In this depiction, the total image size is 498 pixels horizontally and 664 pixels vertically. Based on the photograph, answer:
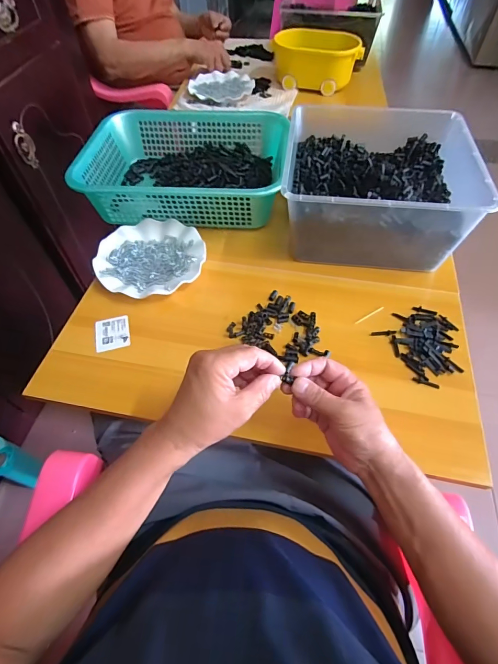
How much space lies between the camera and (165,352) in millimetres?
541

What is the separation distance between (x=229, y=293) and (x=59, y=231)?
55.4 centimetres

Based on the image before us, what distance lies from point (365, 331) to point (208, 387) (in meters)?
0.303

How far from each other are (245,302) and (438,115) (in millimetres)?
491

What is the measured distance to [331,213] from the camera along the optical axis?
0.522 metres

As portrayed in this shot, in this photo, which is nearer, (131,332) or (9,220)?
(131,332)

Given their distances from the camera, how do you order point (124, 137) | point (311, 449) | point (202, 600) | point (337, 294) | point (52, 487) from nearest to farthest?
point (202, 600) → point (52, 487) → point (311, 449) → point (337, 294) → point (124, 137)

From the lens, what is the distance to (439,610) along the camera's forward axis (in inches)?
12.62

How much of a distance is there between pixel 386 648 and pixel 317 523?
125 millimetres

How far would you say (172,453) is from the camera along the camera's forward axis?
328 mm

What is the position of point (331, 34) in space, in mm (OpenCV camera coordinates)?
(222, -800, 957)

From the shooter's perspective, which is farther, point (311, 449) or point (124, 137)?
point (124, 137)

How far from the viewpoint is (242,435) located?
48.3 cm

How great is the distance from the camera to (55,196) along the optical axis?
2.789 feet

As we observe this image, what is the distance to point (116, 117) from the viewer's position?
74.6 cm

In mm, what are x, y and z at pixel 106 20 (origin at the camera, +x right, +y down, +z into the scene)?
(-402, -880, 1005)

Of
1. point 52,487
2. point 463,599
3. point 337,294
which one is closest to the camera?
point 463,599

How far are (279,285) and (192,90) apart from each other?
0.707 meters

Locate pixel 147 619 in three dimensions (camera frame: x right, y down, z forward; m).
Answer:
(-0.076, 0.215, 0.266)

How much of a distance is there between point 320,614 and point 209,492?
182 millimetres

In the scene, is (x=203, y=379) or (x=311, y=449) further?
(x=311, y=449)

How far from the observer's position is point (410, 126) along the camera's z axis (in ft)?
2.201

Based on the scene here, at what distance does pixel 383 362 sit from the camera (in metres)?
0.510
